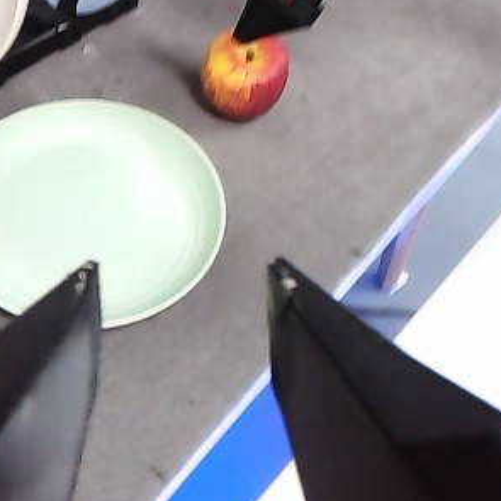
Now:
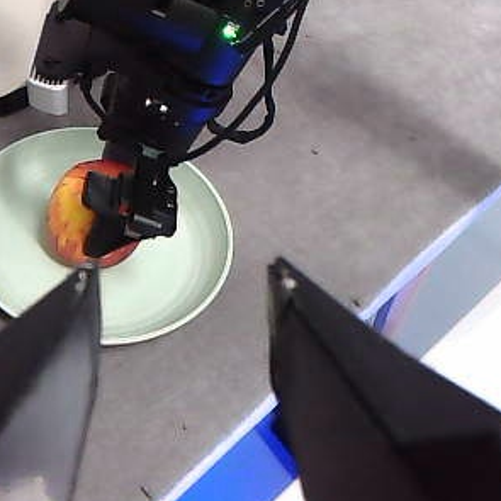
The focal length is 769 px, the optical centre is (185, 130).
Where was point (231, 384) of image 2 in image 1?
[235, 353]
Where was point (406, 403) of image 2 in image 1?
on the gripper
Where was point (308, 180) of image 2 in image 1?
[298, 130]
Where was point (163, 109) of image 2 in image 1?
moved
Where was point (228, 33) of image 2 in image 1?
moved
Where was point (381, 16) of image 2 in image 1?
out of view
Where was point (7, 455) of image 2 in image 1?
on the gripper
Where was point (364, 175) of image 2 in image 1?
[355, 117]
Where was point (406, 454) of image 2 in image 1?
on the gripper
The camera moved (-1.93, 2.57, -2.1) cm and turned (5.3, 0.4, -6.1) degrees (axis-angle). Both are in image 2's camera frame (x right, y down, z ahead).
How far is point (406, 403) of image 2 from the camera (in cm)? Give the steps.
Same point in image 1: it moves with the camera, so can't triangulate
Estimated depth ≈ 8.4 cm
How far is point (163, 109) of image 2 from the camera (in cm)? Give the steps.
Same point in image 1: it moved, so can't triangulate
Estimated depth ≈ 44.5 cm
